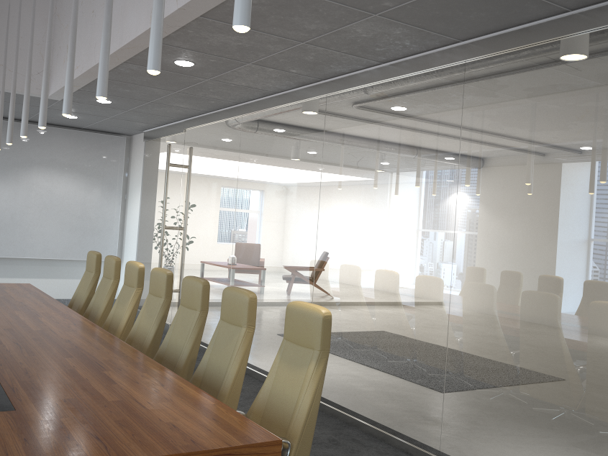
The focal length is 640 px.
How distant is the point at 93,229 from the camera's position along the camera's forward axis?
12312 mm

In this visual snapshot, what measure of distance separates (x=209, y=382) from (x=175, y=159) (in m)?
6.55

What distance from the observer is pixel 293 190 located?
24.3 feet

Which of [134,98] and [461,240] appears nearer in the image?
[461,240]

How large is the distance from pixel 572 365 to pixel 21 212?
1014 cm

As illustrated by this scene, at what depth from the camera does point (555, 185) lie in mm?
4495

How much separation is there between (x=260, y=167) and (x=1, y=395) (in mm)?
5169

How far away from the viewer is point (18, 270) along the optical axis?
11.8 meters

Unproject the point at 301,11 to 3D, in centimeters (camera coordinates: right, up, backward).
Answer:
(-2, 163, -478)

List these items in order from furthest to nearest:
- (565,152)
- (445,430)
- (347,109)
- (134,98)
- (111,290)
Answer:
(134,98) → (111,290) → (347,109) → (445,430) → (565,152)

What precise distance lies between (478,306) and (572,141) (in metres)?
1.43

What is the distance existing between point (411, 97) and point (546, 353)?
8.36 feet

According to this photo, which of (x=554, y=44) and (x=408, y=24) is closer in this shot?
(x=554, y=44)

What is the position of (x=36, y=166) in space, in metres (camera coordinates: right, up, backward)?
(-4.95, 1.14, -11.70)

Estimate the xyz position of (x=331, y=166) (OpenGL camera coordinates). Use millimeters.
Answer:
(291, 656, -6790)

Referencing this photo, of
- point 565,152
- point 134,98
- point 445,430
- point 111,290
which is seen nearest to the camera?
point 565,152

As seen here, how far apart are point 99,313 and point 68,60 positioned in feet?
10.2

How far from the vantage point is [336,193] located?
668cm

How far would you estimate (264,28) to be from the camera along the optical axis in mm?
5244

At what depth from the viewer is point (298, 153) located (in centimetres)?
736

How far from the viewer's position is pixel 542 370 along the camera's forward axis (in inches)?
177

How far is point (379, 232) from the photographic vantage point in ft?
19.9

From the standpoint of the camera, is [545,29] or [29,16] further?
[29,16]
